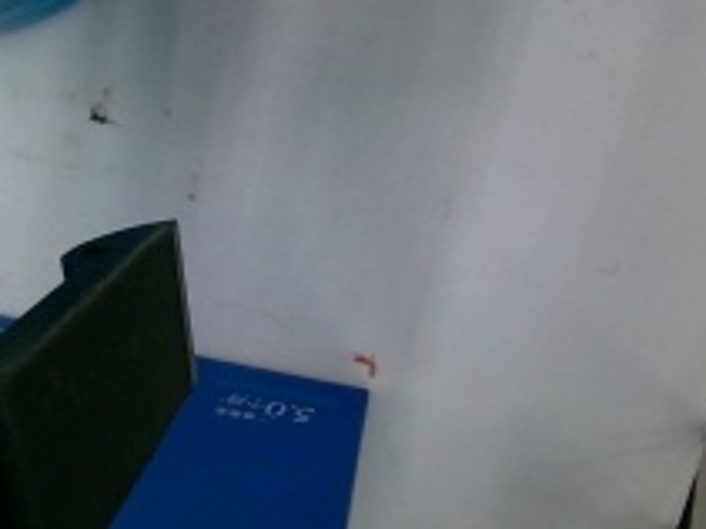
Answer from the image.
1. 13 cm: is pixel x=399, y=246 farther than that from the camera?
yes
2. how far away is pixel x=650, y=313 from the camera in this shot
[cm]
about 27.5 cm
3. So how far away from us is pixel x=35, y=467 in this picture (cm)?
about 7.1 cm
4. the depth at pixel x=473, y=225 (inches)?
about 10.7 in
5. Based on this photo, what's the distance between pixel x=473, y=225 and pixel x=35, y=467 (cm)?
about 21.6 cm
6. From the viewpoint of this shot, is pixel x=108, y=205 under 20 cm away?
no
